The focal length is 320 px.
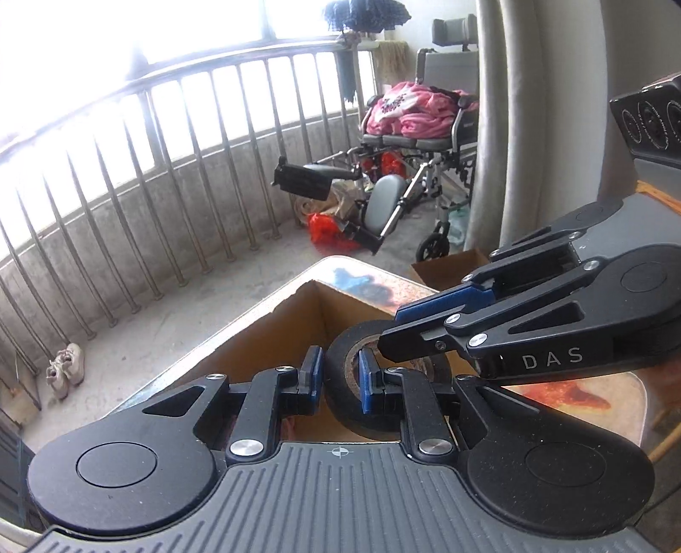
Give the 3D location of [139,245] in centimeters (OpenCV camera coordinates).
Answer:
(-97.8, -19.1, 127.5)

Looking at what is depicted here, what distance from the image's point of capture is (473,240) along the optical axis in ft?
3.882

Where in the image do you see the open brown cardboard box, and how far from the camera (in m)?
(273,332), 0.315 m

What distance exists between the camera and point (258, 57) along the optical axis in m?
1.173

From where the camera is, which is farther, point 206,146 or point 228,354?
point 206,146

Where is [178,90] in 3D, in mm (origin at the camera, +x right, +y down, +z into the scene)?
(-734, -859, 1064)

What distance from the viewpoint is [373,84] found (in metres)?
1.660

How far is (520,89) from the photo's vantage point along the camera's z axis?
71.9 centimetres

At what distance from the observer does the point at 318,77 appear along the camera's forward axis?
4.655 ft

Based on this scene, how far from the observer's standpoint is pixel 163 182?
1.232 metres

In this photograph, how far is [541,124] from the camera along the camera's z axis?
0.775 metres

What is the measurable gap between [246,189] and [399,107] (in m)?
0.851

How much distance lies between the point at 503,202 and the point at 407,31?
4.404 ft

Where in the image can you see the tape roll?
[341, 371]

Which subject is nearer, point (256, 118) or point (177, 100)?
point (177, 100)

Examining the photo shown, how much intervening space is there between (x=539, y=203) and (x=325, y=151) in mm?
1159

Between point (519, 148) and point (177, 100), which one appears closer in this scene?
point (519, 148)

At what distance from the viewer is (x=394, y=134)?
1.169 m

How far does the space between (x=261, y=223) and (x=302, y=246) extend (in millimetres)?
283
